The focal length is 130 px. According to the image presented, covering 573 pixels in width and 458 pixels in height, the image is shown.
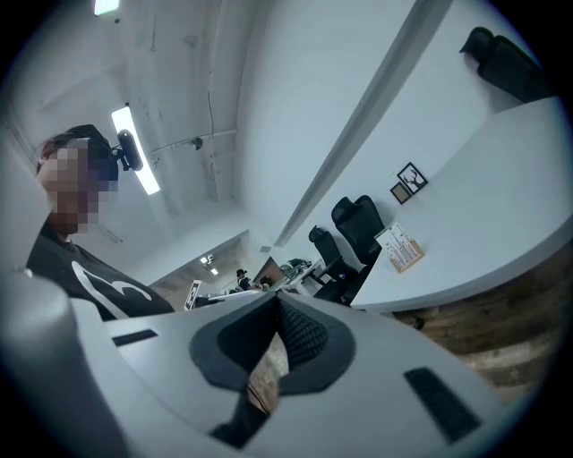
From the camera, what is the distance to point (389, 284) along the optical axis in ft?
1.102

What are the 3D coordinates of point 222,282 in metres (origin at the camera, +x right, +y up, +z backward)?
(-2.232, -1.924, -4.486)

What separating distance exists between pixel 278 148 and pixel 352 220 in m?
1.107

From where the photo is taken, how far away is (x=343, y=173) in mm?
1146

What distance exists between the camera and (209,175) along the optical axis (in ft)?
7.649

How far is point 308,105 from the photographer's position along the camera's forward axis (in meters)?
0.900

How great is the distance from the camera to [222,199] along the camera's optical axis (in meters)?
2.990

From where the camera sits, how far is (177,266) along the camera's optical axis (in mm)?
2125

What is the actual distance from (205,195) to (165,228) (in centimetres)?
113.1

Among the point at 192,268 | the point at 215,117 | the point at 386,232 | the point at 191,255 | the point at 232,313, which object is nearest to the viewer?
the point at 232,313

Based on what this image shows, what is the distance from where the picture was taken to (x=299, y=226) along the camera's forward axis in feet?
6.650

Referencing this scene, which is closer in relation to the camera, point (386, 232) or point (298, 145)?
point (386, 232)

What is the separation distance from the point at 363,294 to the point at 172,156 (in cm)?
262.2

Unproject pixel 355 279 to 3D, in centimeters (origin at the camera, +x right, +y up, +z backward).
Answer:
(70.9, -49.9, -120.6)

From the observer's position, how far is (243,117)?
1.549 meters

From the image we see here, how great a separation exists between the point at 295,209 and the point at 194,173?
1.961m

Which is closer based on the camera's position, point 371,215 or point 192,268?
point 371,215

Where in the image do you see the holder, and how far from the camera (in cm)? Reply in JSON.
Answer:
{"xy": [400, 247], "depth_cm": 33.9}
